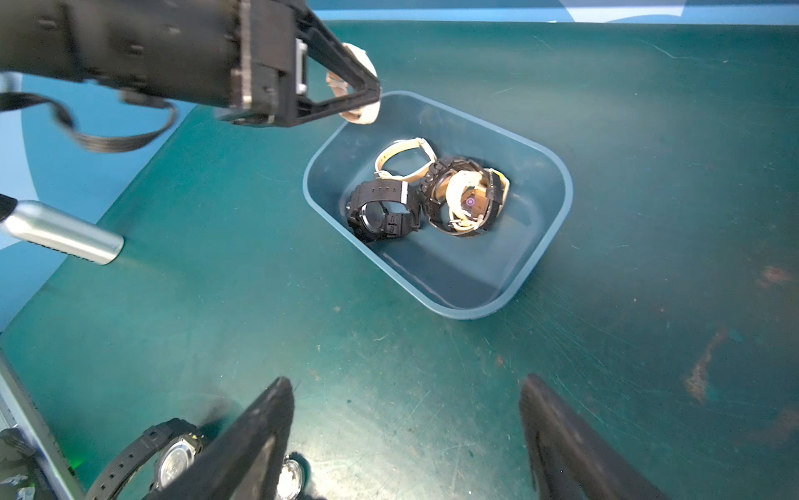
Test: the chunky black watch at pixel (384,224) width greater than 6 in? No.
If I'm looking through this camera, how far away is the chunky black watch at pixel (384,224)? 12.0 in.
